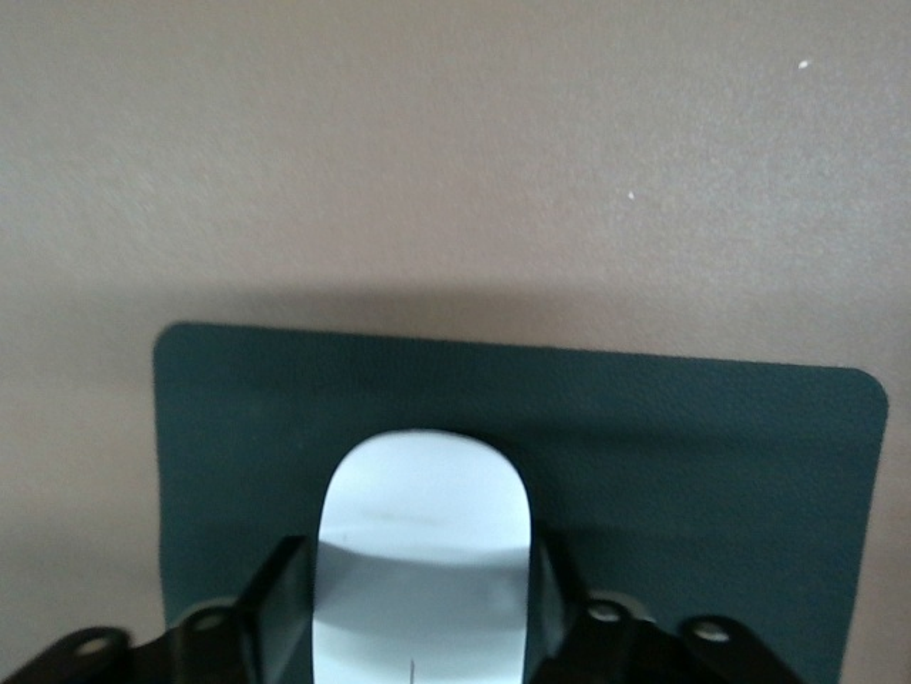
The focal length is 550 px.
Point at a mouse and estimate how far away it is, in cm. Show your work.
Location: (424, 523)
Endpoints: (316, 554), (529, 564)
Size in the image = sqrt((529 - 316)^2 + (564 - 554)^2) = 213 px
True size ≈ 5.6 cm
Depth = focal length * true size / size in the image = 550 * 5.6 / 213 = 14.5 cm
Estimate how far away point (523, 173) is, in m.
0.145
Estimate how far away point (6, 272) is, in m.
0.169
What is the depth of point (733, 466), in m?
0.150
